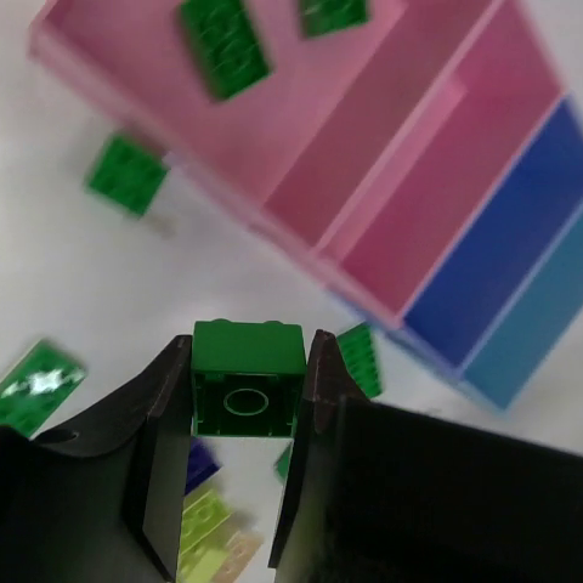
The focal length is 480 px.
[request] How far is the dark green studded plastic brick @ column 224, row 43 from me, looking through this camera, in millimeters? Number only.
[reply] 227
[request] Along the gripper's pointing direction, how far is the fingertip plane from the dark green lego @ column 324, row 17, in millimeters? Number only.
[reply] 185
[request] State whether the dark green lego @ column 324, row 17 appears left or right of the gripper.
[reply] right
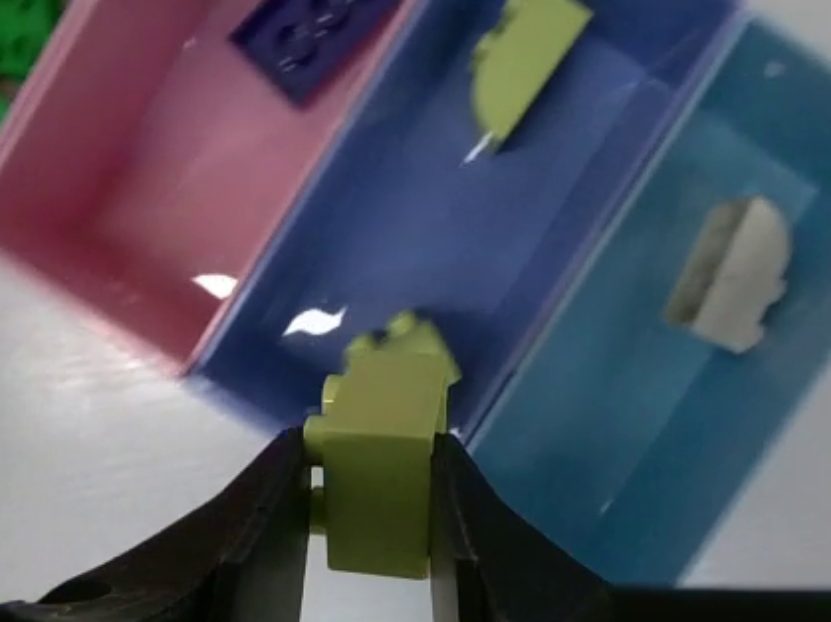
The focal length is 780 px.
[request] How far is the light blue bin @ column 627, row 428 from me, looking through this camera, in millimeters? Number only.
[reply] 283
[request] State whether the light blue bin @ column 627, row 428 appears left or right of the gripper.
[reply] right
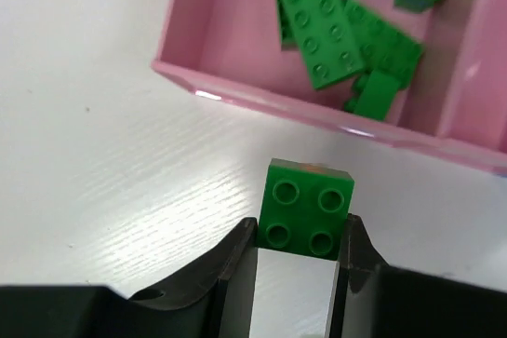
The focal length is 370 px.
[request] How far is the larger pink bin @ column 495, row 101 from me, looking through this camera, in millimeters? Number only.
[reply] 251
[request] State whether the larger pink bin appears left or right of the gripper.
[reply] right
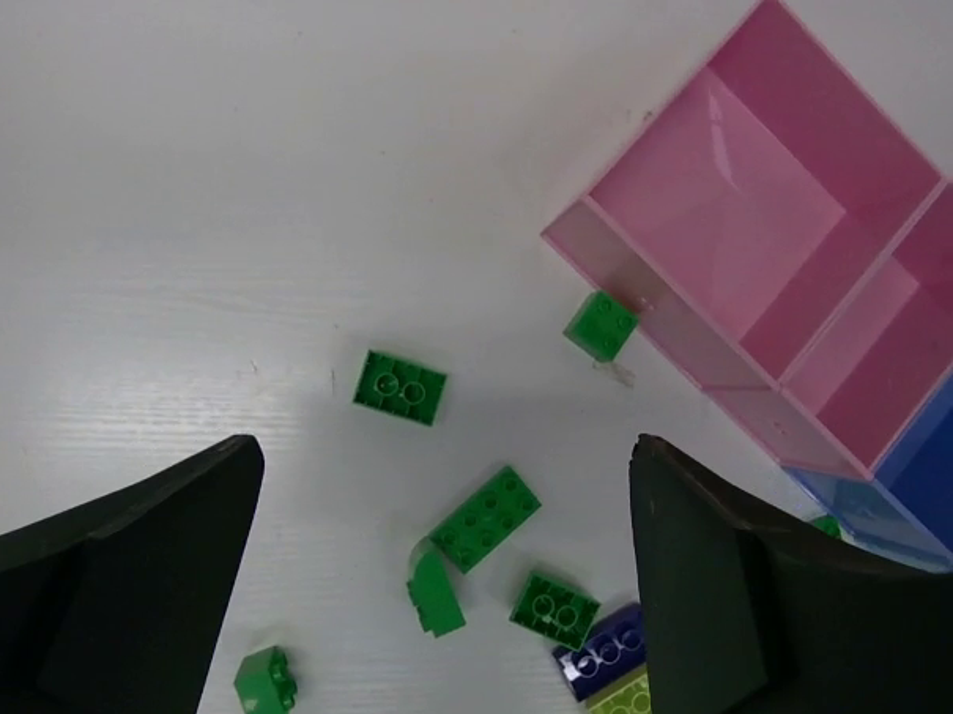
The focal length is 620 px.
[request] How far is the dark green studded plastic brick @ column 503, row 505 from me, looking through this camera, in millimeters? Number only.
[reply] 369
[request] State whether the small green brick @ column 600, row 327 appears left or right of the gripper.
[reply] right
